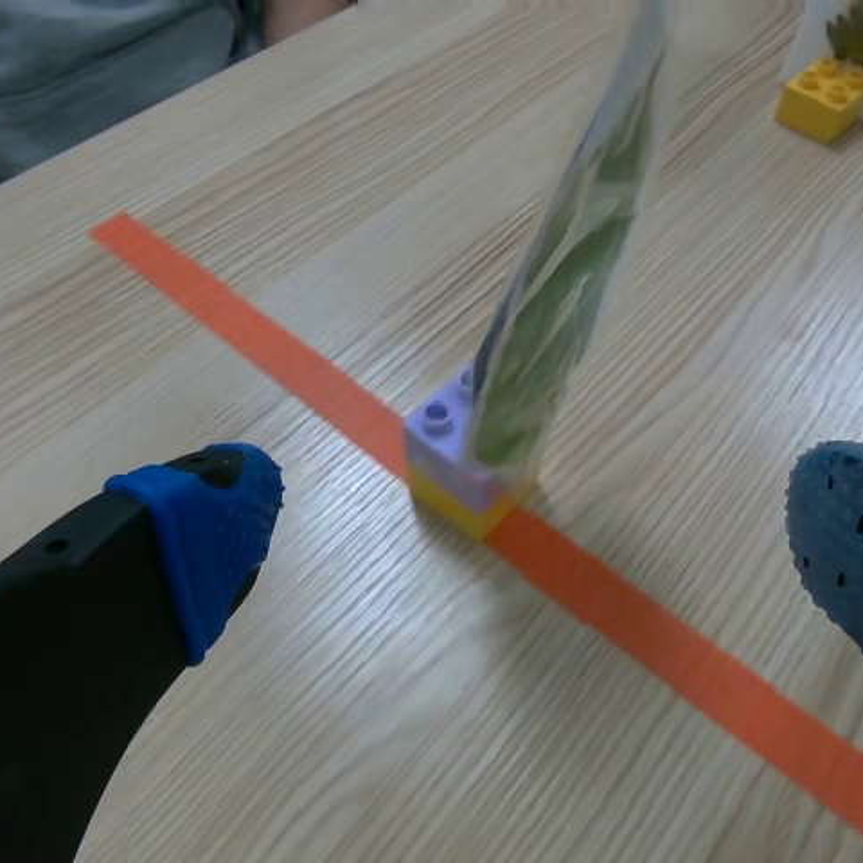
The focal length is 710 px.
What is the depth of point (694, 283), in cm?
30.1
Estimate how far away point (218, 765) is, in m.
0.194
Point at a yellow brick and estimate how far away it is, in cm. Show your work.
Position in the image: (822, 99)
Opposite edges: (809, 135), (838, 63)
Apparent span = sqrt((838 - 809)^2 + (135 - 63)^2) = 78 px
Actual span ≈ 3.7 cm
Depth = focal length * actual span / apparent span = 710 * 3.7 / 78 = 33.7 cm
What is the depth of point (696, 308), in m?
0.292
